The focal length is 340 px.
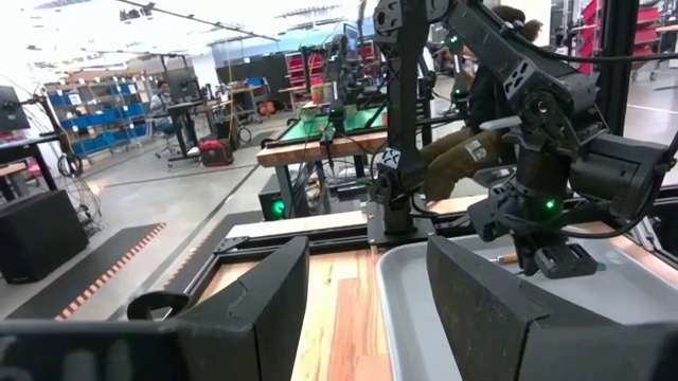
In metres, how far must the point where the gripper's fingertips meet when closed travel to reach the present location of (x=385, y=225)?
0.565

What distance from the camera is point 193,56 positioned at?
5.099 metres

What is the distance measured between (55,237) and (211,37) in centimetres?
347.9

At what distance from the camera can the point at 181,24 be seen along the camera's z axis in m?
4.878

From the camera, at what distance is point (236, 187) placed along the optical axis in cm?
401.4

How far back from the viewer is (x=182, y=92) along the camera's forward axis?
199.11 inches

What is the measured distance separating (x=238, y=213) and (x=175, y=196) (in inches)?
51.28

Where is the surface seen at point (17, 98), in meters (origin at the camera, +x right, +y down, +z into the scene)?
(-3.029, -0.882, 3.175)

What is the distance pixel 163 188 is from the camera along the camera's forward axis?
444.3 centimetres

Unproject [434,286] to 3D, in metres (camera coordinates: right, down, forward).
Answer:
(0.027, 0.027, 0.099)

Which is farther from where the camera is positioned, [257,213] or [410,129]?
[257,213]

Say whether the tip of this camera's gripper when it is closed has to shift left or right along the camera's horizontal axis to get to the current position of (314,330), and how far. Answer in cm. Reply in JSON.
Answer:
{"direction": "left", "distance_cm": 4.9}

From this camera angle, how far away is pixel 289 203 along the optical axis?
6.175 feet

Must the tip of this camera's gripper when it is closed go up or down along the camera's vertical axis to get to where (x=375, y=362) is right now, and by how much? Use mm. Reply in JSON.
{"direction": "down", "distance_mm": 187}

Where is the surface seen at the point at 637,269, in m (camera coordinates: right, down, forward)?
(0.403, 0.104, 0.462)

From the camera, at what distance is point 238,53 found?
5139 mm

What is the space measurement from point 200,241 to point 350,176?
4.433 ft

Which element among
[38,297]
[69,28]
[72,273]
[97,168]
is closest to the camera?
[38,297]

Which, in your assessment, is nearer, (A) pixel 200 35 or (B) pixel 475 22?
(B) pixel 475 22

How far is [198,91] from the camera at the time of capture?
16.587ft

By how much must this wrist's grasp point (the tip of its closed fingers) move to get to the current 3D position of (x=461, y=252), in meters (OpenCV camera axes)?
(0.022, -0.003, -0.018)

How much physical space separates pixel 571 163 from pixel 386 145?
0.297m

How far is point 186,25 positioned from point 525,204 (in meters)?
5.649

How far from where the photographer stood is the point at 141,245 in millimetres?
2949

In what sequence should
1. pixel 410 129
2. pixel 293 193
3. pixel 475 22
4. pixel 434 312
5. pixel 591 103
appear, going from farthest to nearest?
pixel 293 193, pixel 410 129, pixel 434 312, pixel 475 22, pixel 591 103

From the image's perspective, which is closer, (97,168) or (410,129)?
(410,129)

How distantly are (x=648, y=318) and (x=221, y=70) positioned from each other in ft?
18.605
